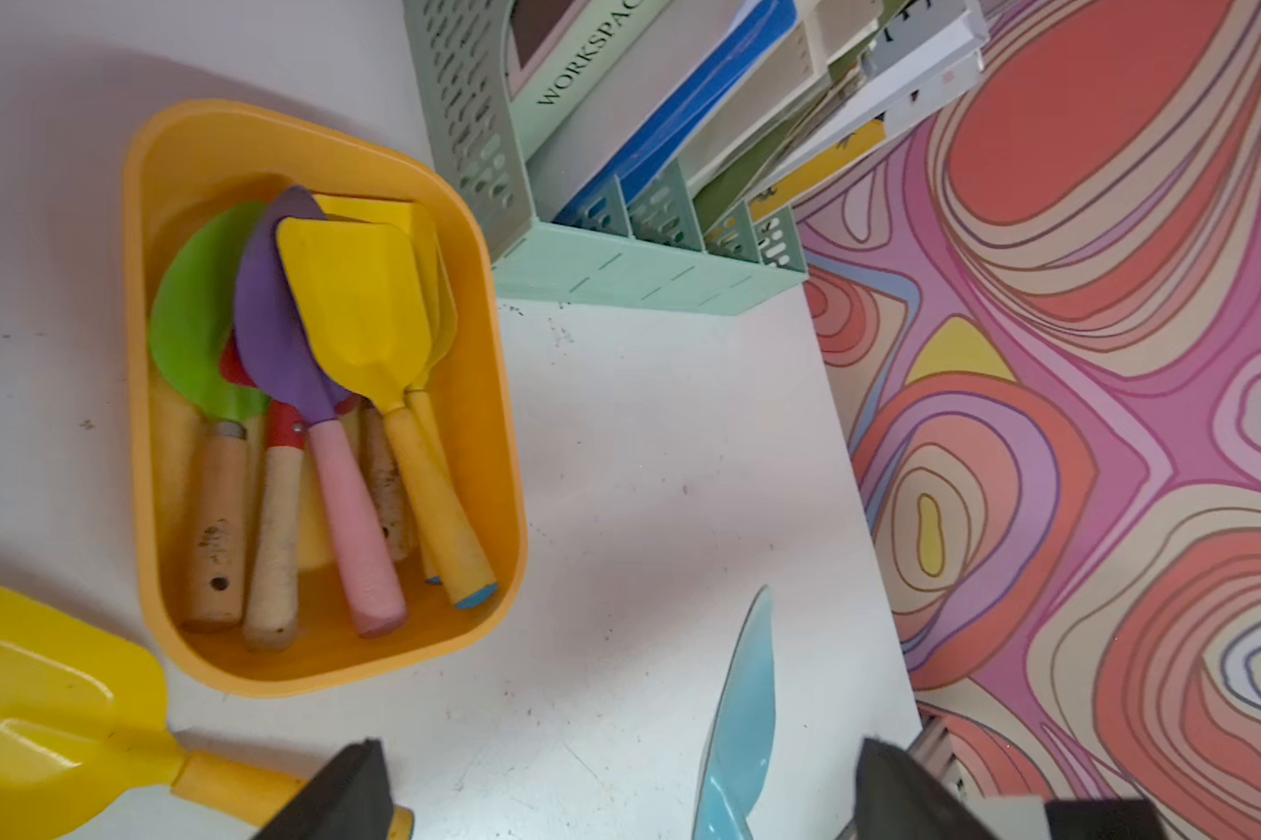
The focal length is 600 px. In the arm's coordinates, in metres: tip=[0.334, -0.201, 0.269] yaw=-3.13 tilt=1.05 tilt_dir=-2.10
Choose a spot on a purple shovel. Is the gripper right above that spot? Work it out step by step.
Purple shovel: pixel (273, 349)
Where the gripper would land: (244, 724)
Gap right in the picture ≈ -0.026 m, after correcting for the viewing angle (in raw pixels, the point is right of the landing spot)
Gap up in the picture ≈ 0.156 m
Picture right, in the arm's axes = (cos(yaw), sin(yaw)) = (cos(-3.13), sin(-3.13)) = (-1.000, -0.012)
Picture up, in the arm's axes = (-sin(yaw), cos(yaw)) = (0.012, -1.000)
Move = gap right × picture right + gap up × picture up = -0.026 × (-1.000, -0.012) + 0.156 × (0.012, -1.000) = (0.028, -0.156) m
Target = tip + move = (0.334, -0.201) + (0.028, -0.156) = (0.362, -0.357) m
Distance to move = √(0.028² + (-0.156)²) = 0.158 m
Lined up (within 0.02 m)? 0.158 ≥ 0.02, so no
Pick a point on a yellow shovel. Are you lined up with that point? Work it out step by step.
Yellow shovel: pixel (2, 726)
Where the gripper would land: (244, 724)
Gap right in the picture ≈ -0.081 m
Gap up in the picture ≈ 0.003 m
Picture right, in the arm's axes = (cos(yaw), sin(yaw)) = (cos(-3.13), sin(-3.13)) = (-1.000, -0.012)
Picture up, in the arm's axes = (-sin(yaw), cos(yaw)) = (0.012, -1.000)
Move = gap right × picture right + gap up × picture up = -0.081 × (-1.000, -0.012) + 0.003 × (0.012, -1.000) = (0.081, -0.002) m
Target = tip + move = (0.334, -0.201) + (0.081, -0.002) = (0.415, -0.203) m
Distance to move = √(0.081² + (-0.002)²) = 0.081 m
Lined up (within 0.02 m)? 0.081 ≥ 0.02, so no
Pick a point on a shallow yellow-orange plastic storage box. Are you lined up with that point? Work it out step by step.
Shallow yellow-orange plastic storage box: pixel (215, 153)
Where the gripper would land: (244, 724)
Gap right in the picture ≈ -0.068 m
Gap up in the picture ≈ 0.234 m
Picture right, in the arm's axes = (cos(yaw), sin(yaw)) = (cos(-3.13), sin(-3.13)) = (-1.000, -0.012)
Picture up, in the arm's axes = (-sin(yaw), cos(yaw)) = (0.012, -1.000)
Move = gap right × picture right + gap up × picture up = -0.068 × (-1.000, -0.012) + 0.234 × (0.012, -1.000) = (0.071, -0.233) m
Target = tip + move = (0.334, -0.201) + (0.071, -0.233) = (0.405, -0.434) m
Distance to move = √(0.071² + (-0.233)²) = 0.244 m
Lined up (within 0.02 m)? 0.244 ≥ 0.02, so no
